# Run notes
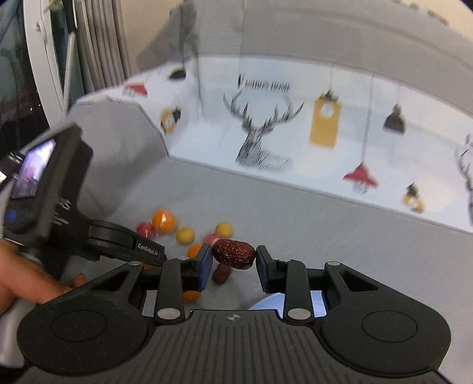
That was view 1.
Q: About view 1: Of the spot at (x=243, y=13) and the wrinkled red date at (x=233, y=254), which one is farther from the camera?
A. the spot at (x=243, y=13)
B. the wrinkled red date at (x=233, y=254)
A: A.
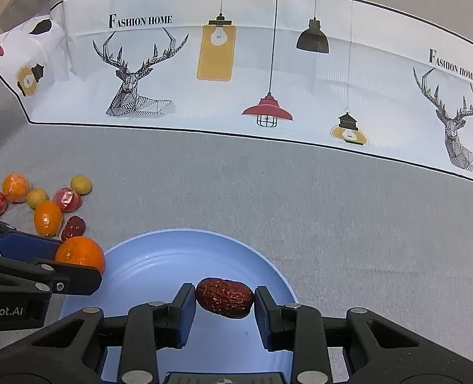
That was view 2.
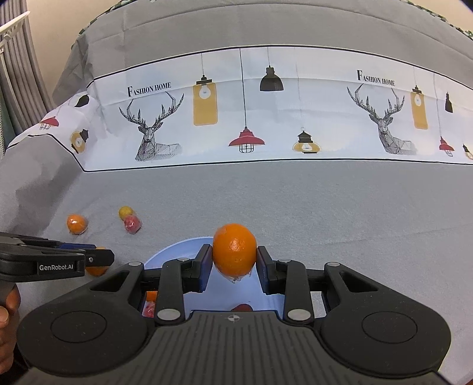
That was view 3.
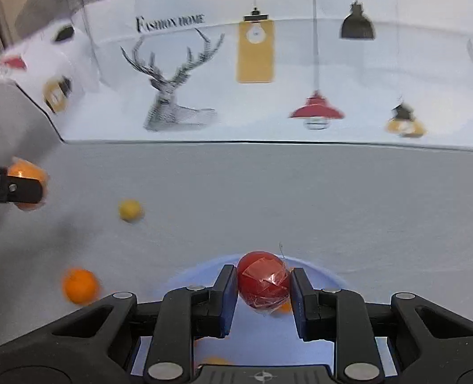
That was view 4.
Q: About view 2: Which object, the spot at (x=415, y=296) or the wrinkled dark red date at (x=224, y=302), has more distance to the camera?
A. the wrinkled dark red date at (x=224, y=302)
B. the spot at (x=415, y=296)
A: B.
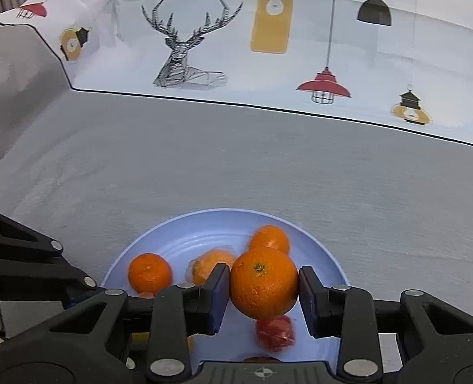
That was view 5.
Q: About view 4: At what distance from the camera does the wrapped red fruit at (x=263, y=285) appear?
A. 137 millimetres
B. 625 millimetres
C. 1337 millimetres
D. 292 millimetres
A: A.
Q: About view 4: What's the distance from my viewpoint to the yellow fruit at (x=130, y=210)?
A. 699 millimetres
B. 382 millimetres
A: B.
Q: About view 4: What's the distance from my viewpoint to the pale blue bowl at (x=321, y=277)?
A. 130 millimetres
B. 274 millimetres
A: B.
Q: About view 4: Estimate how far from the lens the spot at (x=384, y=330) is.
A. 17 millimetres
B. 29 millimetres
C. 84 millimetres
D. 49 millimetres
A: C.
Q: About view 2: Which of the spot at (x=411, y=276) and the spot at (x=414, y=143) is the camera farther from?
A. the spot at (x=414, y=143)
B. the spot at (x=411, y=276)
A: A.
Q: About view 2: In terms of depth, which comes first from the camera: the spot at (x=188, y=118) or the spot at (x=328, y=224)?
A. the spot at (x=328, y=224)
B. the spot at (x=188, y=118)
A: A.
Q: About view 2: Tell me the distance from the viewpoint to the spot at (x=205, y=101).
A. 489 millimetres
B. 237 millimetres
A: A.
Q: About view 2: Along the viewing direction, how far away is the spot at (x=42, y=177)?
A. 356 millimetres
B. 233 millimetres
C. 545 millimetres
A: A.
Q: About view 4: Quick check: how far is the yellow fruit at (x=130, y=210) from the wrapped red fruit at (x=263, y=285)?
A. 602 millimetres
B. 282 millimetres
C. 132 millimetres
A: B.
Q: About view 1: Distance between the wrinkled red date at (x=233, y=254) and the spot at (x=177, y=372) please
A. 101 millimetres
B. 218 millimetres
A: A.
